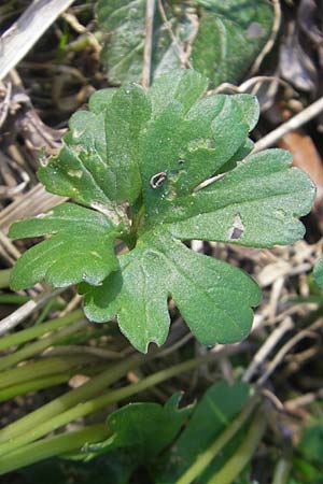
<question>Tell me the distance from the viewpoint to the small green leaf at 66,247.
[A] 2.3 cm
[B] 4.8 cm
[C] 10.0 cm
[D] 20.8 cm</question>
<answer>D</answer>
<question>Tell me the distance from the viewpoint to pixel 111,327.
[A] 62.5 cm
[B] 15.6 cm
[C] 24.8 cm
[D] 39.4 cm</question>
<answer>C</answer>
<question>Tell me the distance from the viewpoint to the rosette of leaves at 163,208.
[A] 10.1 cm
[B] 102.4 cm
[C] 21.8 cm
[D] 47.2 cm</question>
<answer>C</answer>
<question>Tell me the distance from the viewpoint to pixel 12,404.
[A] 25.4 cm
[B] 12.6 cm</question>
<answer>A</answer>
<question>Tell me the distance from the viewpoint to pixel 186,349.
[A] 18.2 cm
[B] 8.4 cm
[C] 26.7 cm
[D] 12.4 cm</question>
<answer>C</answer>
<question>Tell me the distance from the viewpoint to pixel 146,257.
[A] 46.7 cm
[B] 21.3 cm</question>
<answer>B</answer>
